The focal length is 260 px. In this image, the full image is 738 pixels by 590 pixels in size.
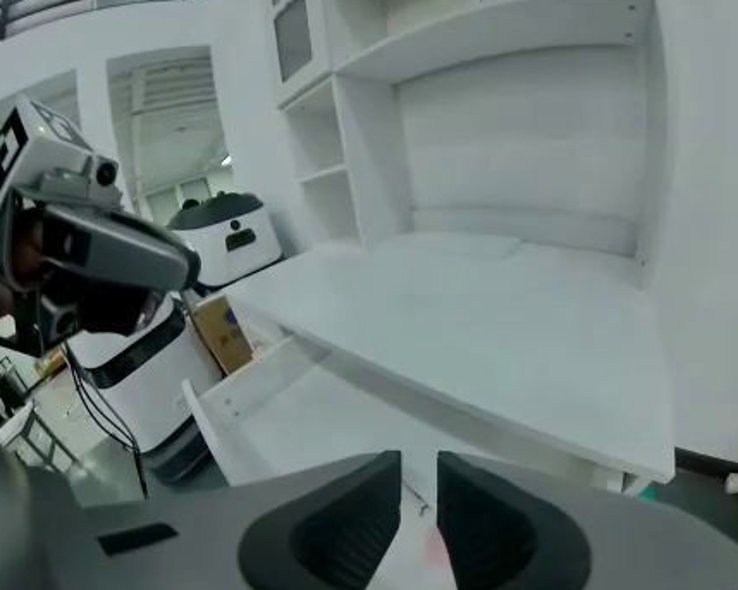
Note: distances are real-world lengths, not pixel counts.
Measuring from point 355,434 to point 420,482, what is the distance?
0.128 metres

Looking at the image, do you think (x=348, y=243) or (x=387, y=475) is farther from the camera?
(x=348, y=243)

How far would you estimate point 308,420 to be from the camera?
411 mm

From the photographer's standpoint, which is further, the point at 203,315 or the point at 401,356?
the point at 203,315

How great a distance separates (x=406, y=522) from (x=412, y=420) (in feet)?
0.499

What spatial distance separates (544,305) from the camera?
339 mm

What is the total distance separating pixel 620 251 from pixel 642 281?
0.630ft

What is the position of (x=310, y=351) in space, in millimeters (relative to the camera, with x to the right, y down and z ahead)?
(-125, 117, 540)

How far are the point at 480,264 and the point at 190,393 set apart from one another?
1.961 feet

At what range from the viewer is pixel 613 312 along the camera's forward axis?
0.279 m

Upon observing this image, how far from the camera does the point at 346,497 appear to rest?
0.066 metres

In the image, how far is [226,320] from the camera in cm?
103.0

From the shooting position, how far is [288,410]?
44.3 centimetres

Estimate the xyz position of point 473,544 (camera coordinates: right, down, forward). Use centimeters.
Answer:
(3.3, 8.8, 6.2)

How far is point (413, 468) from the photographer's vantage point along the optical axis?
0.293 m

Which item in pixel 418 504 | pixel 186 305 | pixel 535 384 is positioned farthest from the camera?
pixel 186 305

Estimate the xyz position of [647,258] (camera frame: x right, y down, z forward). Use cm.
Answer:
(50.1, -8.4, 31.2)

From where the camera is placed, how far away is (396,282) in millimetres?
525

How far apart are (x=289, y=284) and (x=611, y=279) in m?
0.717

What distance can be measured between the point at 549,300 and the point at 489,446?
24.5 cm

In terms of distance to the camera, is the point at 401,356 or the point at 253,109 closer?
the point at 401,356

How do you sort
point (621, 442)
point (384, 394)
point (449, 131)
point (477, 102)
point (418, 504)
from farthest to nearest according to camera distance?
point (449, 131)
point (477, 102)
point (384, 394)
point (418, 504)
point (621, 442)

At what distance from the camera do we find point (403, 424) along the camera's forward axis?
1.194ft
